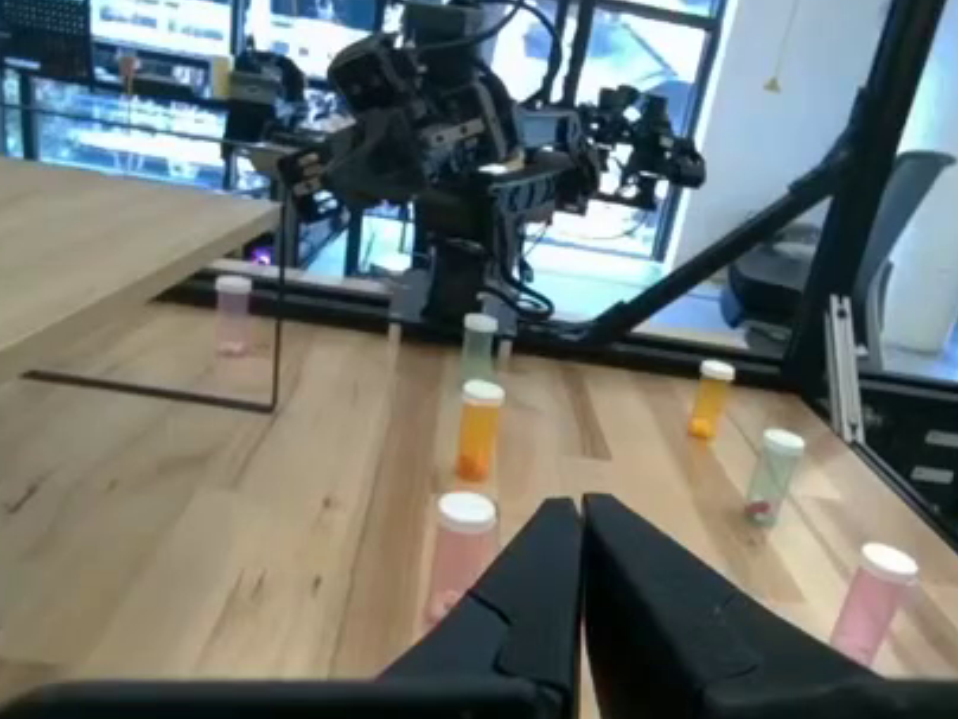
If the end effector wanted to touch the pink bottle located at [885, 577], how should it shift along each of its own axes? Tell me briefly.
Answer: Shift 0.171 meters right, 0.152 meters down and 0.219 meters forward.
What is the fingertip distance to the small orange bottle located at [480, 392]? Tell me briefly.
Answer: I estimate 0.382 meters.
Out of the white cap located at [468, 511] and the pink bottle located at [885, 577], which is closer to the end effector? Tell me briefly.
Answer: Should be the white cap.
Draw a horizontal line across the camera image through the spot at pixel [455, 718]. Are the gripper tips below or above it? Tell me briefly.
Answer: In the camera image, the gripper tips are above the spot at pixel [455, 718].
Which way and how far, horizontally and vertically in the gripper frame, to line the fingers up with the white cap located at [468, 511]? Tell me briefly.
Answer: Shift 0.028 meters left and 0.112 meters down.
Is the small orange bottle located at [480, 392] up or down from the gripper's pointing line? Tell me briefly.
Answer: Shift down.
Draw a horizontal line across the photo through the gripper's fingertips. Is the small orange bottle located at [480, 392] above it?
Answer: Yes.
